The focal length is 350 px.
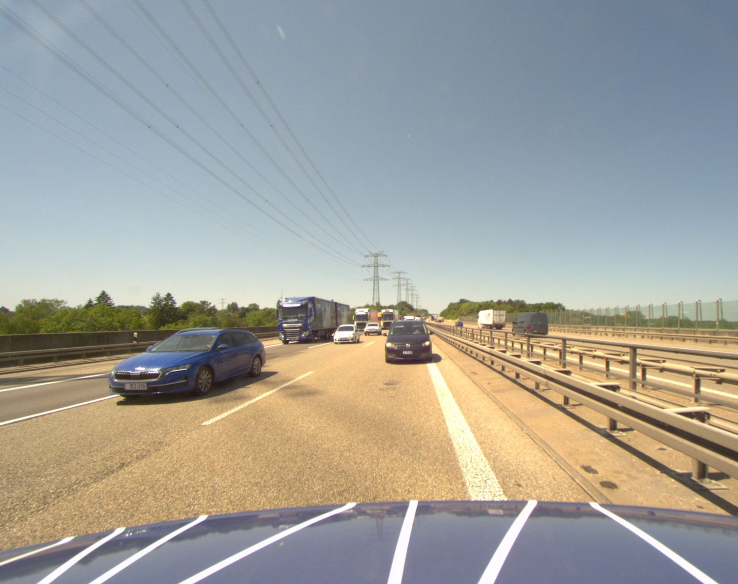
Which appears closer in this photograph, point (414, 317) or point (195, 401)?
point (195, 401)

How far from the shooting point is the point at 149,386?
743cm

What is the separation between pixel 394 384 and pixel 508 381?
2927mm

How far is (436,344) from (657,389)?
52.2ft

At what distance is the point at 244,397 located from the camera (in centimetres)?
859

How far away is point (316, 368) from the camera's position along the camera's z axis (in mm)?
13199

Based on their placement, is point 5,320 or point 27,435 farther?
point 5,320

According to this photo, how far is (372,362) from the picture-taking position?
47.1 feet

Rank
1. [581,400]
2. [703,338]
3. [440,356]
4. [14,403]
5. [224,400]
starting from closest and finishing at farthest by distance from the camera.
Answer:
[581,400], [224,400], [14,403], [440,356], [703,338]

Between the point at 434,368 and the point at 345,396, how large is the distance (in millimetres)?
4650

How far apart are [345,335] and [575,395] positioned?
23.5 metres

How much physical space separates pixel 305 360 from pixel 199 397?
8.34 metres

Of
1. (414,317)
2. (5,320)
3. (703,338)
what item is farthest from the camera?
(5,320)

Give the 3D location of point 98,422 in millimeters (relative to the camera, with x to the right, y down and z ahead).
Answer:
(-4788, 2379, 6820)

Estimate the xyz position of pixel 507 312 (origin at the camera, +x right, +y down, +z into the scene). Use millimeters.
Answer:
(26206, 3776, 63092)

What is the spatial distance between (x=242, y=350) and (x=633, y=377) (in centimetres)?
1101

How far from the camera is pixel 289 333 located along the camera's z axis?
29.2 meters

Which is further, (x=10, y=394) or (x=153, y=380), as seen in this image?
(x=10, y=394)

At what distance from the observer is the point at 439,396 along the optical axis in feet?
23.8

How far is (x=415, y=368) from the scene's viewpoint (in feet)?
39.2

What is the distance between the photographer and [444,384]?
8.74 metres

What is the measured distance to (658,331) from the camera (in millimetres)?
30547

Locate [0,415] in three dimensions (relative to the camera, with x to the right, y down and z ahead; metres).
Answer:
(-7.38, 2.55, 7.98)
